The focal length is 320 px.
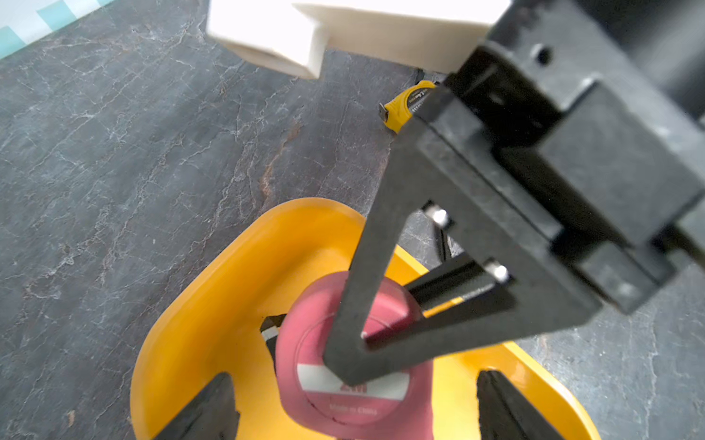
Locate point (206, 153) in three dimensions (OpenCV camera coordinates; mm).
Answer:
(-137, -59, 298)

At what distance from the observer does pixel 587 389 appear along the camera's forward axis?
0.794 ft

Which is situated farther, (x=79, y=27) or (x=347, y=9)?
(x=79, y=27)

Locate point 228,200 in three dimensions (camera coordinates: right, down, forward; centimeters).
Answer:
(-11.0, -1.6, 28.2)

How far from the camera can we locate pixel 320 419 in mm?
117

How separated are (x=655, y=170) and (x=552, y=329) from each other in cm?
4.2

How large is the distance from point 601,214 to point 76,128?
1.309ft

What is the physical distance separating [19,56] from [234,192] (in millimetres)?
279

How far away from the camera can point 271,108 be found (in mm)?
322

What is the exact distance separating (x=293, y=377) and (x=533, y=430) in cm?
7.8

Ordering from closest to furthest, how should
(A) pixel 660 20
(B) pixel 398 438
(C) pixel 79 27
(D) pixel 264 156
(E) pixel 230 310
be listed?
(A) pixel 660 20 < (B) pixel 398 438 < (E) pixel 230 310 < (D) pixel 264 156 < (C) pixel 79 27

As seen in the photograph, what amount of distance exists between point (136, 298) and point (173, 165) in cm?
11.3

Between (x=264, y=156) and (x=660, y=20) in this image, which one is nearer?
(x=660, y=20)

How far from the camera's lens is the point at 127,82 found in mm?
323

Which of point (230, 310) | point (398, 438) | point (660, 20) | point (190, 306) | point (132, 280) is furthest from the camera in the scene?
point (132, 280)

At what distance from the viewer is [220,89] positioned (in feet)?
1.071

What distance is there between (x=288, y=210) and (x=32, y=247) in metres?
0.224

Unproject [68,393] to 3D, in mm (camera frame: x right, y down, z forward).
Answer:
(-197, 113, 223)

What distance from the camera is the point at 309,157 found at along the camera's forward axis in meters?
0.303

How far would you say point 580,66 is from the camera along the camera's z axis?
56 mm

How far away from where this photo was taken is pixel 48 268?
25.2 cm

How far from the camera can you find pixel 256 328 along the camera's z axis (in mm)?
240

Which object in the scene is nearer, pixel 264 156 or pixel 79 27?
pixel 264 156
